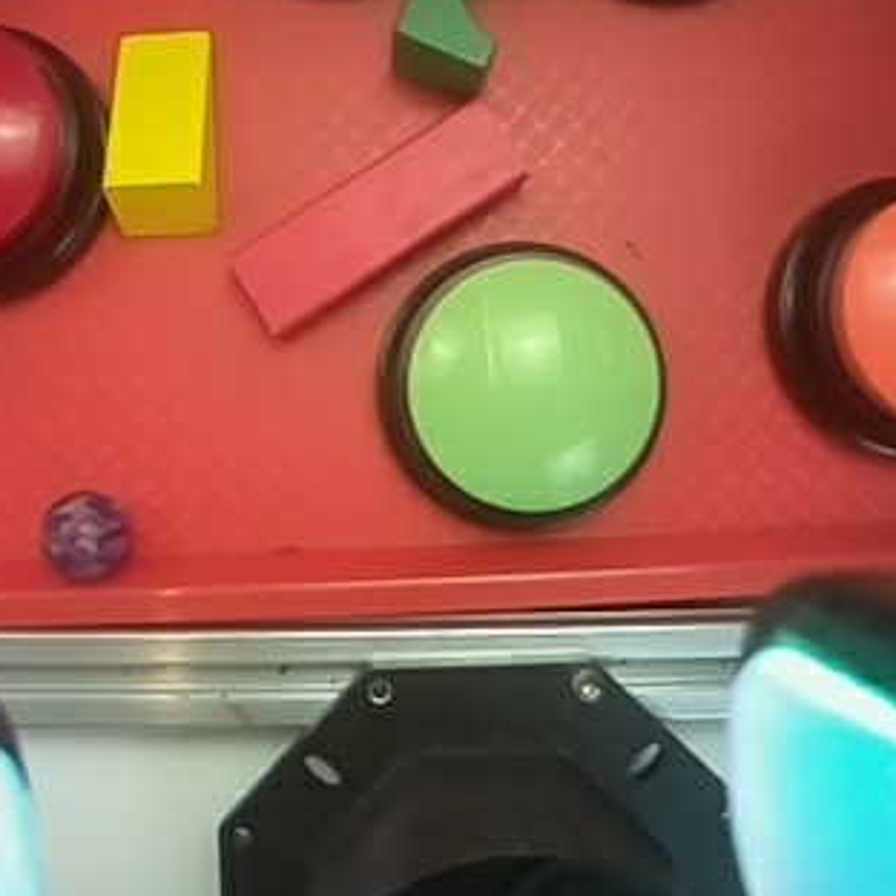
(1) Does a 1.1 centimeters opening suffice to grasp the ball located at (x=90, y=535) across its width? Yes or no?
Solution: No.
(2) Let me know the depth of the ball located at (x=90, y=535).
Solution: 27.6 centimeters.
